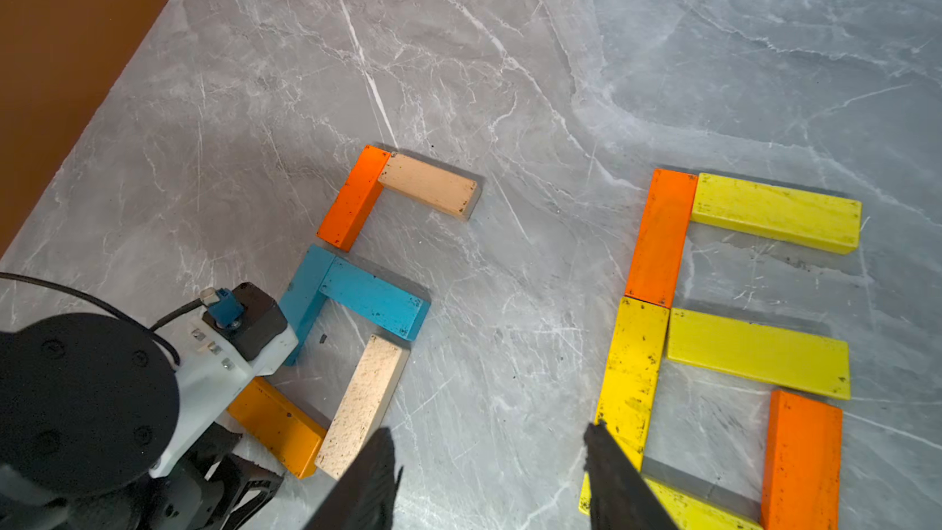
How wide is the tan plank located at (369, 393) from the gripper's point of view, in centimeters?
I'd say 3.2 centimeters.
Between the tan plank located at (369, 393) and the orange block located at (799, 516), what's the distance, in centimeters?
Estimated: 25.7 centimeters.
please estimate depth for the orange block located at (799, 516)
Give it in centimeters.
Close to 19.2 centimeters.
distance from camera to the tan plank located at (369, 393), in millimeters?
It's roughly 273 millimeters from the lens.
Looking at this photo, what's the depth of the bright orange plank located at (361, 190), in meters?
0.332 meters.
